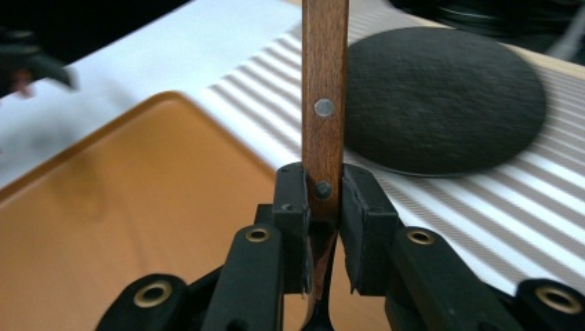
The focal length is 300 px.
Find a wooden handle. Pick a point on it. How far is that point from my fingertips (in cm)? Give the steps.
Where the fingertips would meet: at (315, 182), depth ~ 11.2 cm
Wooden handle: at (330, 144), depth ~ 8.4 cm
Ahead = object depth - fingertip depth = 8.4 - 11.2 = -2.8 cm
Right of the fingertips ~ 0.2 cm
Down from the fingertips ~ -1.3 cm
Straight-line distance = sqrt(ahead**2 + right**2 + down**2) = sqrt((-2.8)**2 + 0.2**2 + (-1.3)**2) = 3.1 cm
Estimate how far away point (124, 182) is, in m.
0.30
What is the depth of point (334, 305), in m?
0.20
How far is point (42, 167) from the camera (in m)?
0.32
